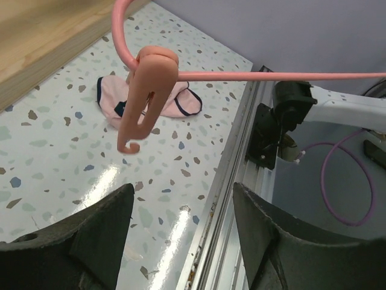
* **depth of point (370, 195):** 61.3 cm
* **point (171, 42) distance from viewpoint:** 64.5 cm
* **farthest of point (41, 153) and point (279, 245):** Point (41, 153)
